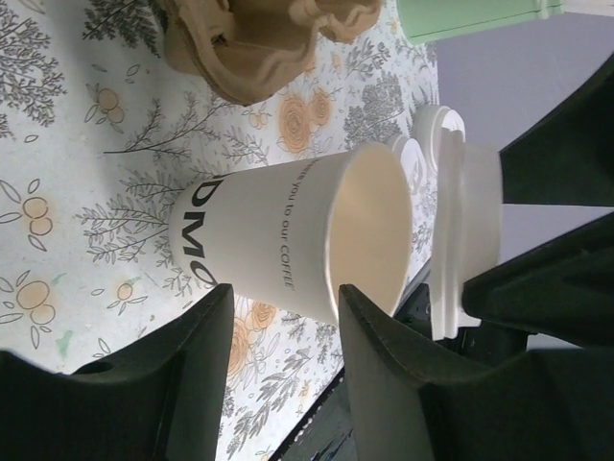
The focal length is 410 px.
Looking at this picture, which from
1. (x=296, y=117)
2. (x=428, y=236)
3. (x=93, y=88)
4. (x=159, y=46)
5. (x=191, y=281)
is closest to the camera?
(x=93, y=88)

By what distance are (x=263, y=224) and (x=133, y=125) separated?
0.090m

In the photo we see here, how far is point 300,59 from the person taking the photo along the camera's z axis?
23.5cm

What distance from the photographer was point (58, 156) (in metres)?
0.175

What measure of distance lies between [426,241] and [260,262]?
1.509 ft

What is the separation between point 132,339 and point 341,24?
230mm

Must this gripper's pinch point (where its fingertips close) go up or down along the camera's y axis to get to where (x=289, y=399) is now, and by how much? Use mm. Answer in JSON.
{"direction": "down", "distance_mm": 115}

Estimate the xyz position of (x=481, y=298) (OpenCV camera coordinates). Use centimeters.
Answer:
(6.1, 2.4, 14.5)

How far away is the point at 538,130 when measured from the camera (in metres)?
0.189

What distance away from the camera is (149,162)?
0.213 metres

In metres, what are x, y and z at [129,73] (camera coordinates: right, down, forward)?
(-0.088, -0.078, 0.202)

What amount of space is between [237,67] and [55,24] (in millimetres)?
82

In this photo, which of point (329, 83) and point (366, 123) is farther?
point (366, 123)

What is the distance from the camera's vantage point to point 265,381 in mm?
303

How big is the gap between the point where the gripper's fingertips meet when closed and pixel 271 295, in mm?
38

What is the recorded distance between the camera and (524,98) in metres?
0.628

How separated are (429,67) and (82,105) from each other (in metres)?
0.499

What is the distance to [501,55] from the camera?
622 millimetres

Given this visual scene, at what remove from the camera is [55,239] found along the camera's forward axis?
0.176 metres

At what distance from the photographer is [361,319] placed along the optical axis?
10.5cm

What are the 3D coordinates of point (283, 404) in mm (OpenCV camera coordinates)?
(-19, 138, 325)

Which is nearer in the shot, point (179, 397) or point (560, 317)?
point (179, 397)

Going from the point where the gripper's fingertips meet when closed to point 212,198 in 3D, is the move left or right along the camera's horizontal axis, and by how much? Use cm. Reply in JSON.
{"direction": "left", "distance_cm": 4.1}

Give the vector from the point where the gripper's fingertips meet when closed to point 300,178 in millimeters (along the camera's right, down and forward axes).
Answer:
(4, -42, 26)

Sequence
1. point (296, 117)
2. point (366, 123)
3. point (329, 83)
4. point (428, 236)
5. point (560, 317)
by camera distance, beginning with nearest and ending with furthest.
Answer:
1. point (560, 317)
2. point (296, 117)
3. point (329, 83)
4. point (366, 123)
5. point (428, 236)

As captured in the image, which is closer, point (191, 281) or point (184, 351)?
point (184, 351)

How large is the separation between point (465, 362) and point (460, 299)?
79 millimetres
